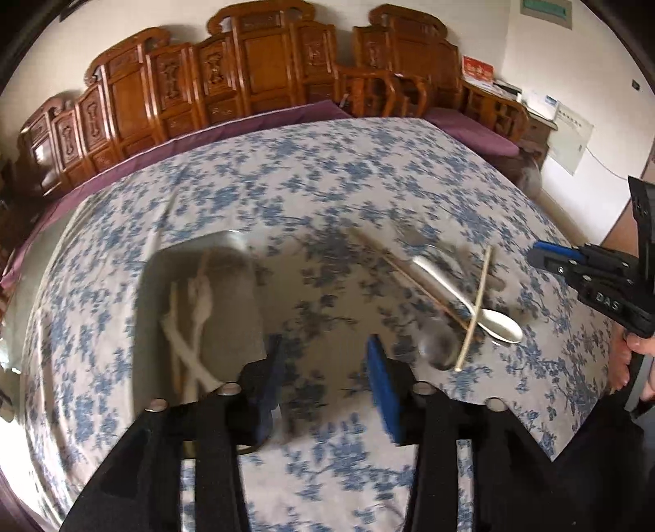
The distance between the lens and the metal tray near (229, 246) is 25.3 centimeters.
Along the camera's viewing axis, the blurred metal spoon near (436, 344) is 22.4 centimeters out.
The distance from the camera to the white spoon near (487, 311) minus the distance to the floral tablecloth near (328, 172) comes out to -16.8 centimeters.
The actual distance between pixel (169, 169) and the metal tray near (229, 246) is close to 39.7 centimeters.
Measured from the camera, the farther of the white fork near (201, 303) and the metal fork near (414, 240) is the metal fork.
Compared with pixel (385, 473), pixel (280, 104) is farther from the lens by 83.3 centimeters.
